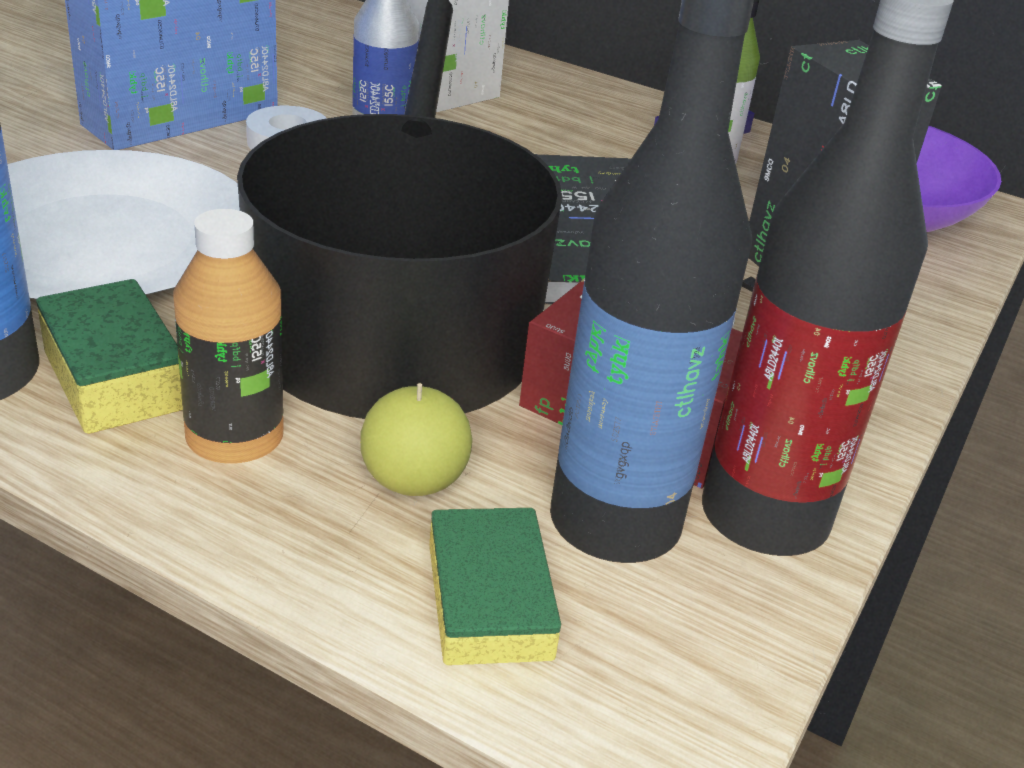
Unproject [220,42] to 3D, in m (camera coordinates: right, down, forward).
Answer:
(-0.245, -0.288, 1.001)

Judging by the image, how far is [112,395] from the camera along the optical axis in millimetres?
682

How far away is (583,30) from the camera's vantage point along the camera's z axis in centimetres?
128.2

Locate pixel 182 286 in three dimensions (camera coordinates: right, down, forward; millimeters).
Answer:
(-175, -52, 632)

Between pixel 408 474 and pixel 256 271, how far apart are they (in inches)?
5.32

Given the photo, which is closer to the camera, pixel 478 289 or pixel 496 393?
pixel 478 289

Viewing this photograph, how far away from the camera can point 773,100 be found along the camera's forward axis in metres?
1.213

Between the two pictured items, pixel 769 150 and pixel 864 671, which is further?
pixel 864 671

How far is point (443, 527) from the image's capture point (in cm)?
61.6

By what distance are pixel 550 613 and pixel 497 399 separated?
8.18 inches

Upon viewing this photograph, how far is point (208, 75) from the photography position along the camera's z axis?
1.009m

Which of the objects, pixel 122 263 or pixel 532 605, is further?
pixel 122 263

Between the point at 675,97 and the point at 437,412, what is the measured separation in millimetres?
220

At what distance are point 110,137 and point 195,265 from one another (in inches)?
16.31

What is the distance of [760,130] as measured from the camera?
115.1 centimetres

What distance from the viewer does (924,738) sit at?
5.298 ft

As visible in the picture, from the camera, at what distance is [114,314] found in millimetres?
719
